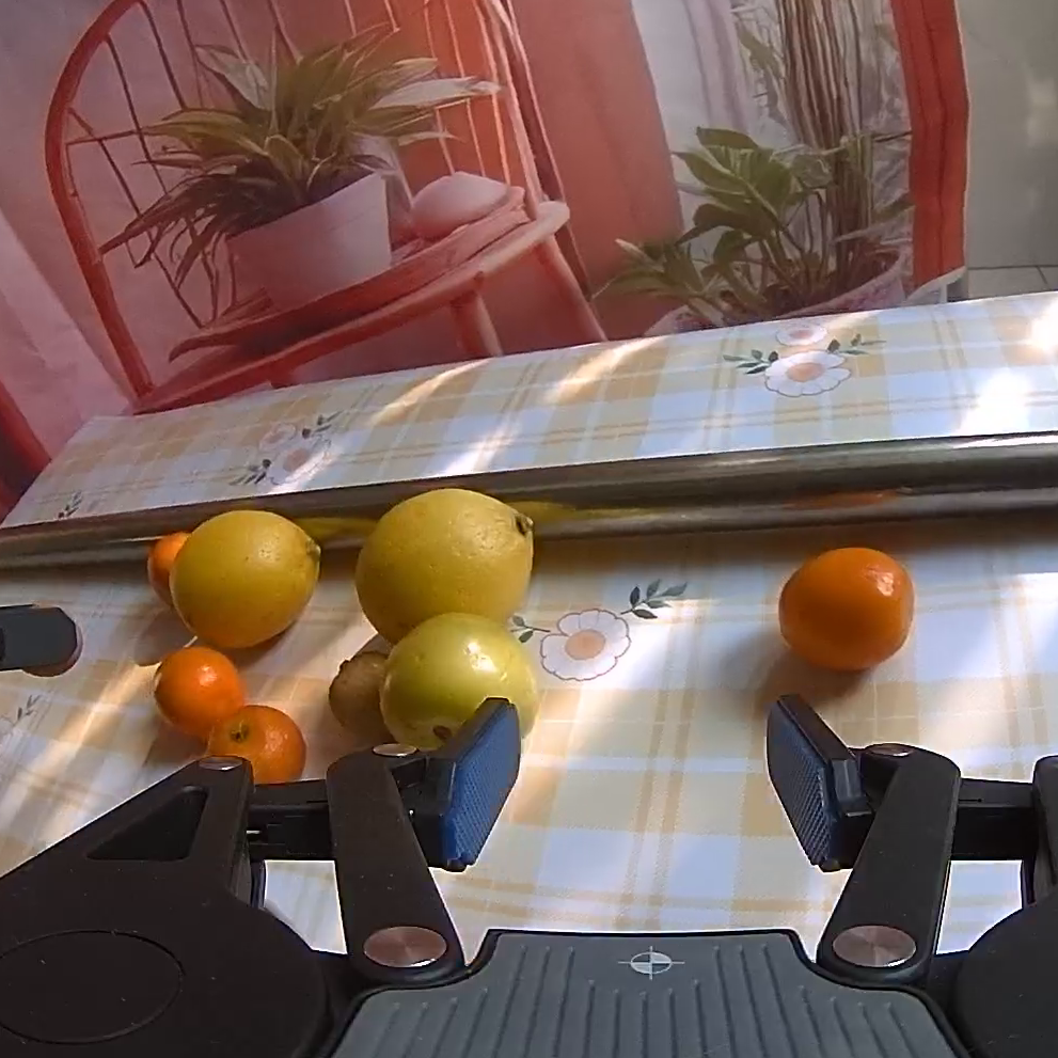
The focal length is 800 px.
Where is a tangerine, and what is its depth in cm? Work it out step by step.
Location: (847, 606)
Edges: (778, 608), (913, 608)
Size in the image = 913 - 778 = 135 px
Physical size: about 3.9 cm
Depth = focal length * physical size / size in the image = 800 * 3.9 / 135 = 23.1 cm
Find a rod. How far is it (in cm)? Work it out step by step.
Location: (870, 480)
Edges: (711, 452), (716, 530)
Size in the image = sqrt((716 - 711)^2 + (530 - 452)^2) = 78 px
Physical size: about 2.7 cm
Depth = focal length * physical size / size in the image = 800 * 2.7 / 78 = 27.7 cm
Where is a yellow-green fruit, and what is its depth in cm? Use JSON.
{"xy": [241, 578], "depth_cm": 27.4}
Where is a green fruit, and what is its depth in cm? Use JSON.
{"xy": [449, 664], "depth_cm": 21.7}
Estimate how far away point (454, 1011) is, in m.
0.050
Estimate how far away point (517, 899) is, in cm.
20.4
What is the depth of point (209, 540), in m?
0.278
